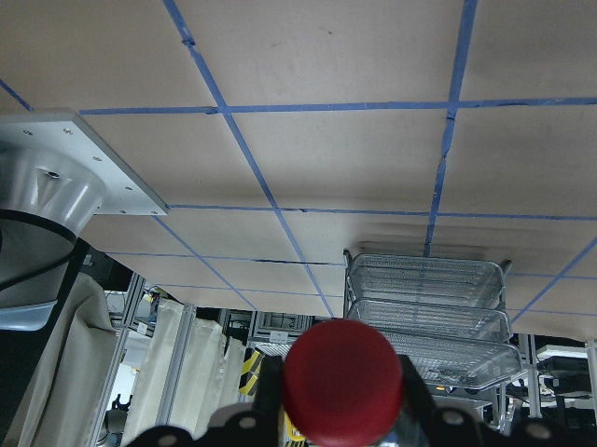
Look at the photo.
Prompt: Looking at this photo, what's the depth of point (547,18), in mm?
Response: 326 millimetres

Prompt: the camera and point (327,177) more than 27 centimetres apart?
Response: Yes

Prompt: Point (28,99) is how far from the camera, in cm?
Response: 50.6 centimetres

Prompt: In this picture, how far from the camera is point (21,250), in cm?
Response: 55.9 centimetres

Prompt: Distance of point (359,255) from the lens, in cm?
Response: 77.5 centimetres

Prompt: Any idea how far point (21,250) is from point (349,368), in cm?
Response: 56.9 centimetres

